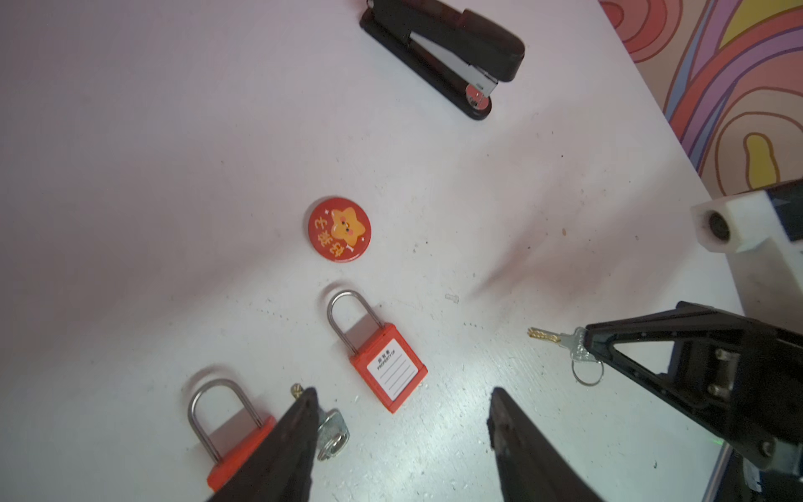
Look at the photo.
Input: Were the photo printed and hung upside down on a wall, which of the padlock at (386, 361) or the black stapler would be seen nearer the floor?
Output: the black stapler
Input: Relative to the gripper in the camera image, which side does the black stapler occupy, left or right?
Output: right
